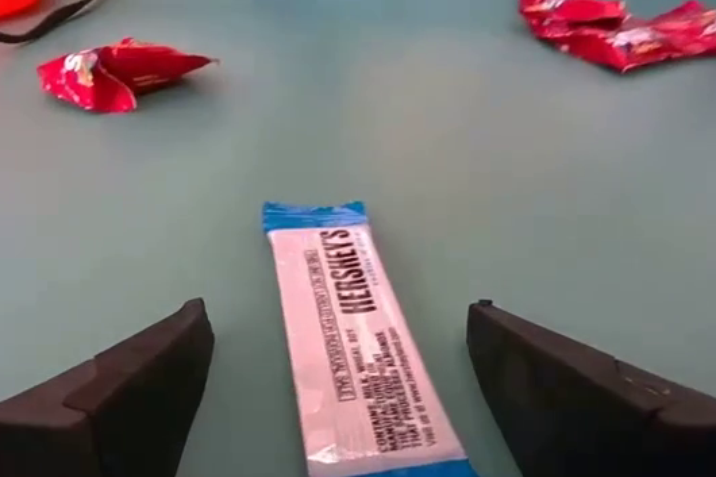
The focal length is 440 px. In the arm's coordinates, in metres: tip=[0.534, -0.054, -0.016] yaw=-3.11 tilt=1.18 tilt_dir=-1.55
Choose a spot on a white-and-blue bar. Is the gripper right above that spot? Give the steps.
White-and-blue bar: pixel (361, 347)
Spot straight below the gripper: (340, 322)
Error right in the image ≈ 0.004 m
Error up in the image ≈ -0.009 m
Image right, in the arm's axes = (cos(yaw), sin(yaw)) = (cos(-3.11), sin(-3.11)) = (-1.000, -0.032)
Image up, in the arm's axes = (-sin(yaw), cos(yaw)) = (0.032, -1.000)
Move = error right × image right + error up × image up = 0.004 × (-1.000, -0.032) + (-0.009) × (0.032, -1.000) = (-0.004, 0.009) m
Goal = tip + move = (0.534, -0.054) + (-0.004, 0.009) = (0.530, -0.045) m
Distance to move = √((-0.004)² + 0.009²) = 0.010 m
Lined up (within 0.02 m)? 0.010 < 0.02, so yes
